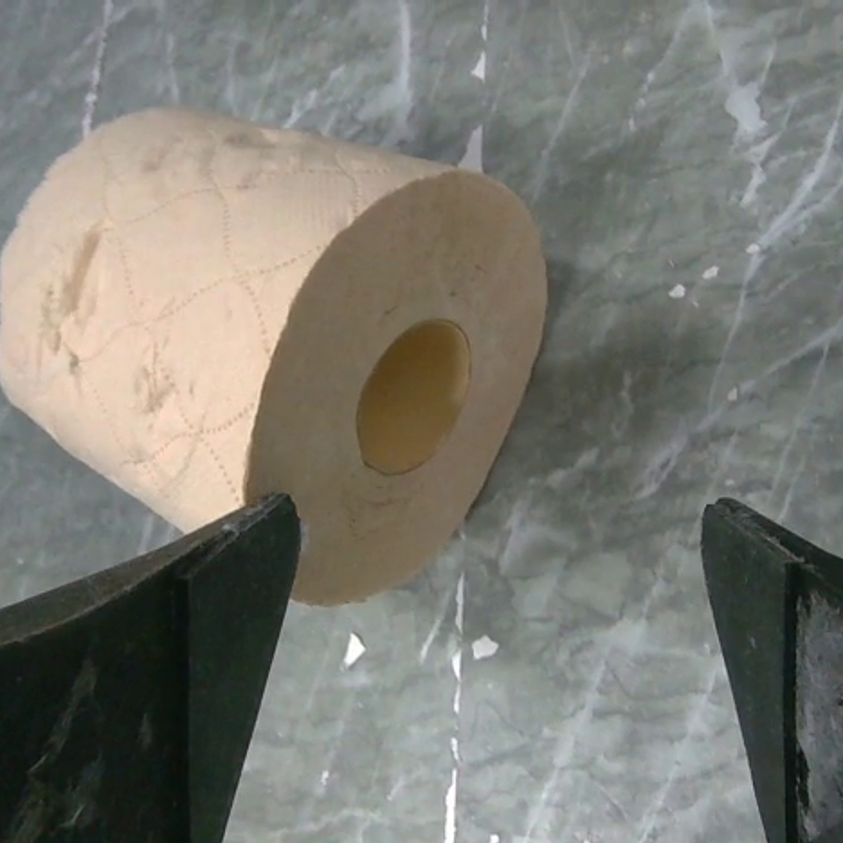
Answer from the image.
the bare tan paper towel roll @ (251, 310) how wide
0.095 metres
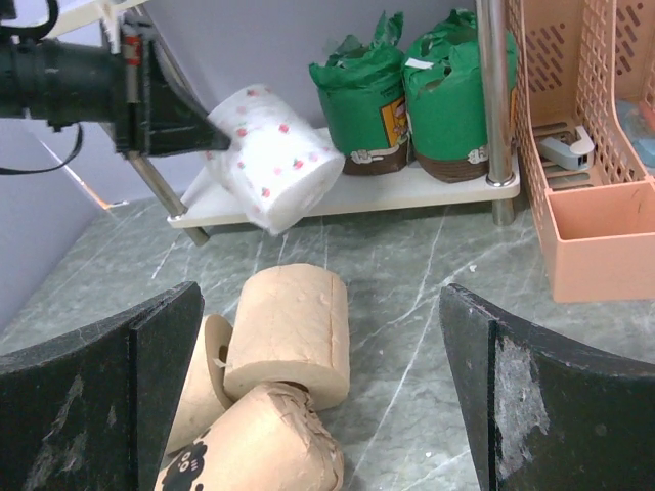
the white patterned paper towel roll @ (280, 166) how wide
0.134 metres
